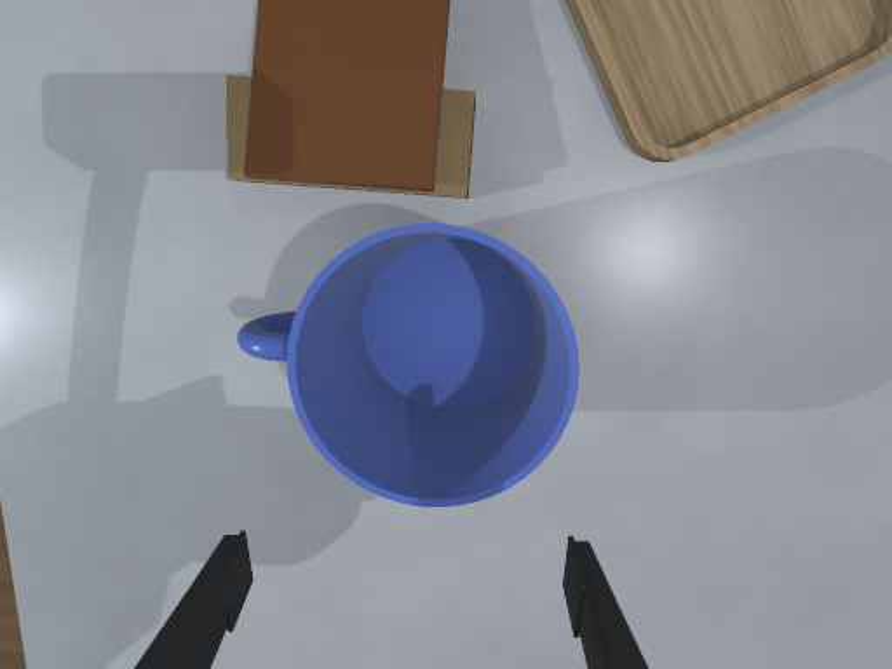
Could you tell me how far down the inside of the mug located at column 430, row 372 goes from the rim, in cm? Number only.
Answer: 8
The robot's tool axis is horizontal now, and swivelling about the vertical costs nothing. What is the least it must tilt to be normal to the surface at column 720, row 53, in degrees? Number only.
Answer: 90
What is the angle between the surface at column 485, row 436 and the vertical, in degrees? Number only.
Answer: 4
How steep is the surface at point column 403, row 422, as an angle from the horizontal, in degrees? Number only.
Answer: 86
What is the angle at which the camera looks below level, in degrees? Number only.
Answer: 78
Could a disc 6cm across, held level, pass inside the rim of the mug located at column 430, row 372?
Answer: yes
